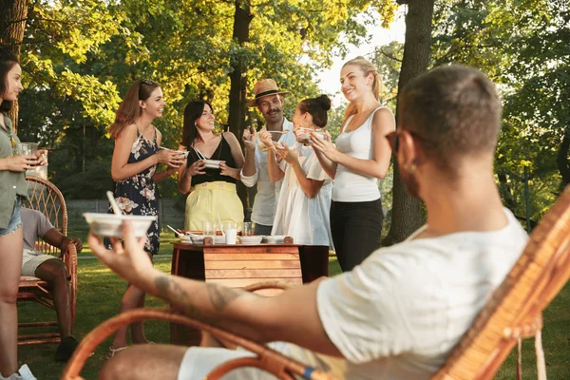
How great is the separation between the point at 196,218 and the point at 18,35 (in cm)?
462

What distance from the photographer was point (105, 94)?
13.4m

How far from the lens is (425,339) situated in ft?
5.09

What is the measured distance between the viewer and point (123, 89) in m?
22.8

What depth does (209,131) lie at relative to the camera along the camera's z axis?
5.85 meters

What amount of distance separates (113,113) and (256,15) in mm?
6894

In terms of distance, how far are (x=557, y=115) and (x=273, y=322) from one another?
59.0 ft

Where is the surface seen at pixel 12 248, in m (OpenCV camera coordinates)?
(-1.52, 0.33, 3.98)

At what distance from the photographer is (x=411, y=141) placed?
165 cm

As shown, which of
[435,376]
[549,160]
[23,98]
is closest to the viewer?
[435,376]

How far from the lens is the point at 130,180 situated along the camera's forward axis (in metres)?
5.43

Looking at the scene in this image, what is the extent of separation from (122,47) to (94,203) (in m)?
16.3

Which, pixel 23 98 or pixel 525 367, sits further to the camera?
pixel 23 98

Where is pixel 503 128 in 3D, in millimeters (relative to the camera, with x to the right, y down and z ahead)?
(6238, -1753, 20312)

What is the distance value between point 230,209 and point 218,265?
116cm

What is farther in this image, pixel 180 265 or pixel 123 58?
pixel 123 58

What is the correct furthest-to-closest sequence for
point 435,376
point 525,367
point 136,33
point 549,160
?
1. point 549,160
2. point 136,33
3. point 525,367
4. point 435,376

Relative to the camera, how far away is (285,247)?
476cm

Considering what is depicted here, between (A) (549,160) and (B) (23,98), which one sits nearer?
(A) (549,160)

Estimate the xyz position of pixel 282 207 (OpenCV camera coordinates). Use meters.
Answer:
(-0.02, 0.13, 5.34)

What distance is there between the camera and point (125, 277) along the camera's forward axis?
1786 mm

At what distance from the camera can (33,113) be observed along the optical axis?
98.6 feet

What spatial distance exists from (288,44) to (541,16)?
7478 mm
